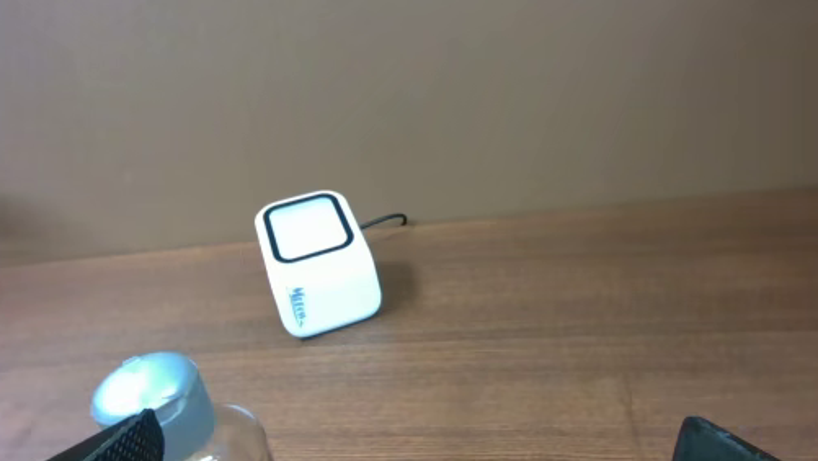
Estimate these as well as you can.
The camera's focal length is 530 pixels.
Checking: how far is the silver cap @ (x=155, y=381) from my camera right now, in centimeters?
approx. 16.0 centimeters
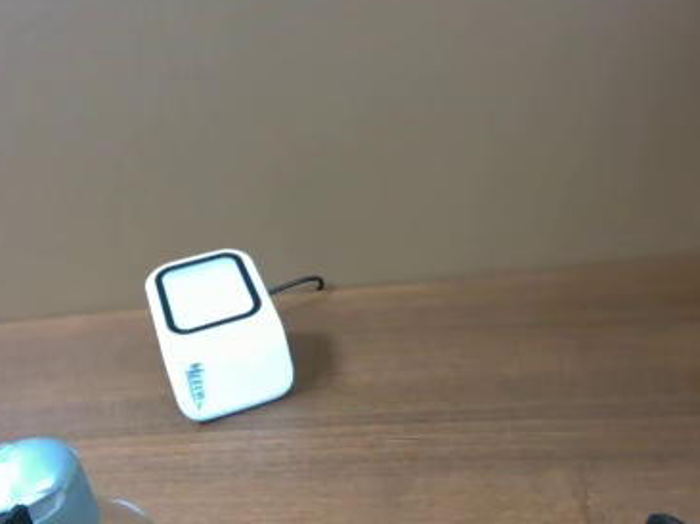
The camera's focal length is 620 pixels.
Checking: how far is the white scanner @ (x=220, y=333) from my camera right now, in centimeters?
approx. 45.1 centimeters
